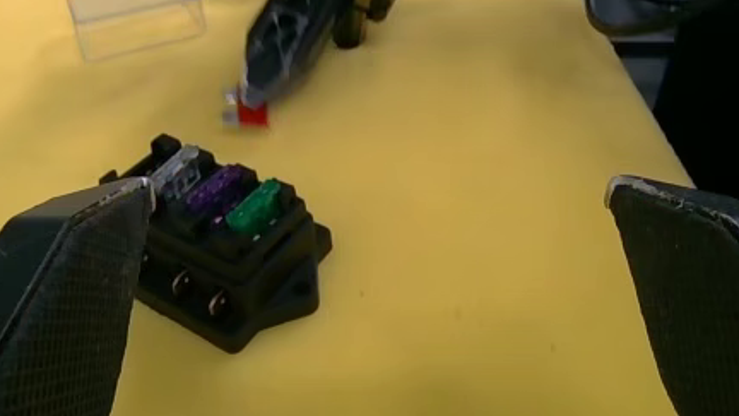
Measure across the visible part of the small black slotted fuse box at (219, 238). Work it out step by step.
Real size ≈ 4.8 cm
Edge pixels: (184, 326), (248, 167)
Size in the image = √((248 − 184)² + (326 − 167)²) = 171 px
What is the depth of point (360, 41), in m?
0.31
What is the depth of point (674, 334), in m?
0.08
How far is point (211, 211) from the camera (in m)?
0.18
